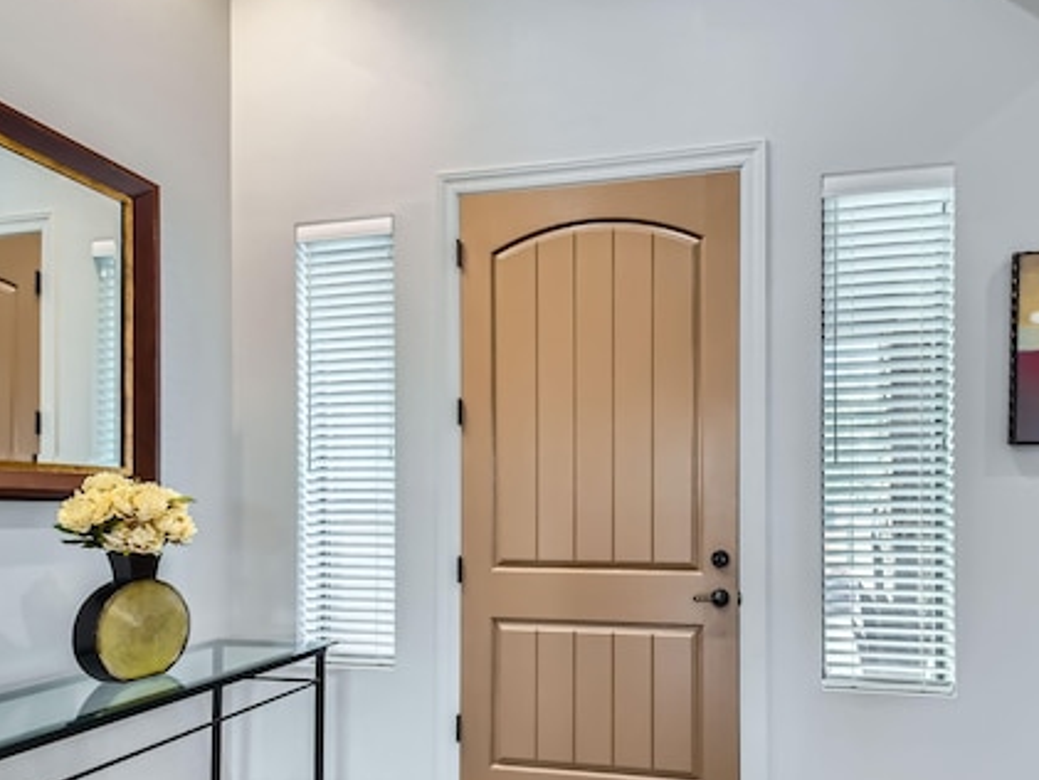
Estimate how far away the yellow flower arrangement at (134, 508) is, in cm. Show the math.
Edge pixels: (62, 501), (196, 534)
Actual size ≈ 37.6 cm
Size in the image = √((196 − 62)² + (534 − 501)²) = 138 px
Focal length ≈ 750 px
Distance = focal length × actual size ÷ size in the image = 750 × 37.6 ÷ 138 = 204.3 cm
